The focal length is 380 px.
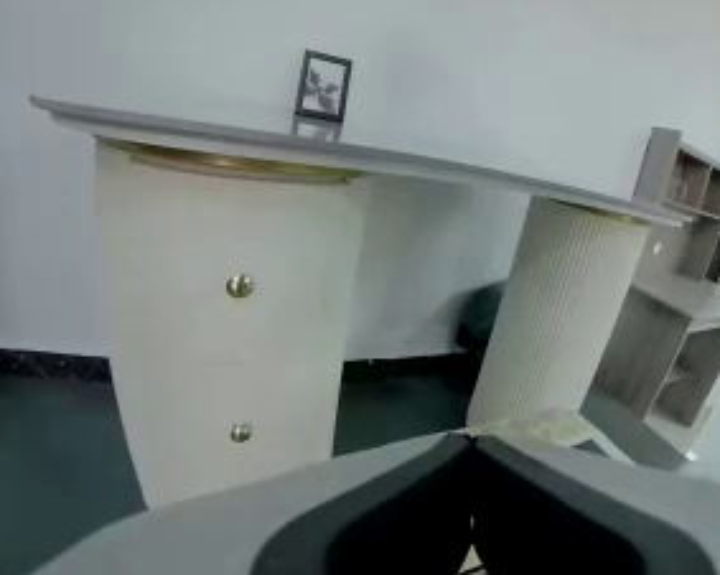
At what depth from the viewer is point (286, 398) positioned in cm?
55.9

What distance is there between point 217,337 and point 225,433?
155 millimetres

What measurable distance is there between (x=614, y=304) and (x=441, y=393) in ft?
2.179

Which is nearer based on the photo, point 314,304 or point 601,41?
point 314,304

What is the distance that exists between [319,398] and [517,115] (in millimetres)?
931

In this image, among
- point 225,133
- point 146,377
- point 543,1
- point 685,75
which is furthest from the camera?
point 685,75

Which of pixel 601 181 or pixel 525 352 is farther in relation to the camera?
pixel 601 181

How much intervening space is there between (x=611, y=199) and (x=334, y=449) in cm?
87.6

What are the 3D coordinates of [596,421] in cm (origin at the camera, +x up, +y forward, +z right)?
(-48.8, 112.8, 78.6)

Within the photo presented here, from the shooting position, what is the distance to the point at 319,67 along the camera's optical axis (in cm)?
82.4

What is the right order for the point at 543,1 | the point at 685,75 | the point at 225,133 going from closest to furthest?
the point at 225,133 < the point at 543,1 < the point at 685,75

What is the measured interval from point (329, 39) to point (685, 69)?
1436 millimetres

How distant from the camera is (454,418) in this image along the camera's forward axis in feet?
3.709

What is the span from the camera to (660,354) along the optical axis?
1124 mm

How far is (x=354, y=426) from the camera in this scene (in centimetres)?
107.9

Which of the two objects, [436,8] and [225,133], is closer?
[225,133]

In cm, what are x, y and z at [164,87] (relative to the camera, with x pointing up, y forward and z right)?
(42.0, 78.1, -45.1)

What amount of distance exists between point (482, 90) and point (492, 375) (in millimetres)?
778

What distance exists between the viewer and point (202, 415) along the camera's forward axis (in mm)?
514

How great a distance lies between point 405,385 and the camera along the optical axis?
126.9 centimetres

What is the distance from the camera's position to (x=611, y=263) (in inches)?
26.65

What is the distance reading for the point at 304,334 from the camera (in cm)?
52.6

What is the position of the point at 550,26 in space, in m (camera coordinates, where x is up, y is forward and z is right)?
(0.779, 0.882, 0.525)
